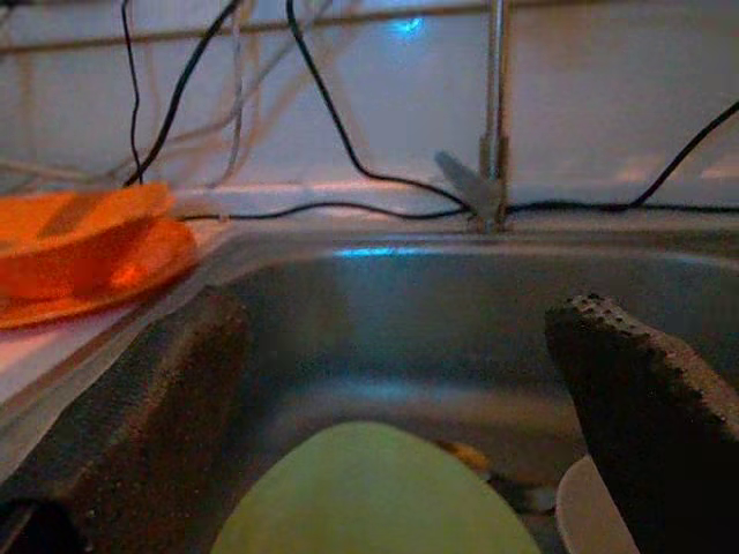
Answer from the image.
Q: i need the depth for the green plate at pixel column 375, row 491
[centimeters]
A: Roughly 37.1 cm.
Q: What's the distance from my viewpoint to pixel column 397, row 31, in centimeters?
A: Approximately 43.3 cm.
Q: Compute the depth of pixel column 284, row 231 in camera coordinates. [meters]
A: Maybe 0.488 m.
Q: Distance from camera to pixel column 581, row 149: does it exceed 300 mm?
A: yep
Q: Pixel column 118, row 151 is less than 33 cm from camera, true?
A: nope
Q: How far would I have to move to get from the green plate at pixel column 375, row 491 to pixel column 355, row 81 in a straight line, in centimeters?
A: I get 37.4 cm.
